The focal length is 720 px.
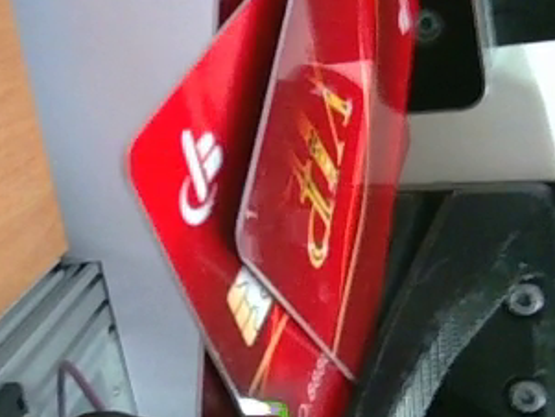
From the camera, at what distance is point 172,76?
2.152ft

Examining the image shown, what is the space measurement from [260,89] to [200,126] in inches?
0.60

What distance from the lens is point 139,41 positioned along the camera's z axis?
64.7 centimetres

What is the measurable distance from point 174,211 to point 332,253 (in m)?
0.039

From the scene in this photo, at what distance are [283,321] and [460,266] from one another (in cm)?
5.9

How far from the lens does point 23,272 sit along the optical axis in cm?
58.6

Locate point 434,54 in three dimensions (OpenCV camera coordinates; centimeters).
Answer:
(3.6, -3.6, 16.9)

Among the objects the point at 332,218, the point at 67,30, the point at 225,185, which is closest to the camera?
the point at 225,185

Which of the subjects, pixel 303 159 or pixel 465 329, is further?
pixel 465 329

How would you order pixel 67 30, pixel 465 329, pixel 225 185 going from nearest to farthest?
pixel 225 185, pixel 465 329, pixel 67 30

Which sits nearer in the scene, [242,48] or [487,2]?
[242,48]

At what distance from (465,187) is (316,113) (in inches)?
3.00

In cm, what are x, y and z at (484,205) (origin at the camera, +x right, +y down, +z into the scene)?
(4.3, -0.1, 15.5)

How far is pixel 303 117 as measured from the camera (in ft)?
0.321

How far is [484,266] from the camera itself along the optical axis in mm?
140

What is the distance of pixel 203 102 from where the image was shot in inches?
3.12

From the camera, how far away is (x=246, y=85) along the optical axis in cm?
8.8

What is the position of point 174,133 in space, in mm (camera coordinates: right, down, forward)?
(-11, -8, 74)

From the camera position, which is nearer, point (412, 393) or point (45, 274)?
point (412, 393)

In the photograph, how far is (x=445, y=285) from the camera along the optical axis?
13.7cm

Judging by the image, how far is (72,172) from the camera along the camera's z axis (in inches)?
27.30

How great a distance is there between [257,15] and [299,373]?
0.047 metres

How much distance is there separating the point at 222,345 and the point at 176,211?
1.7cm
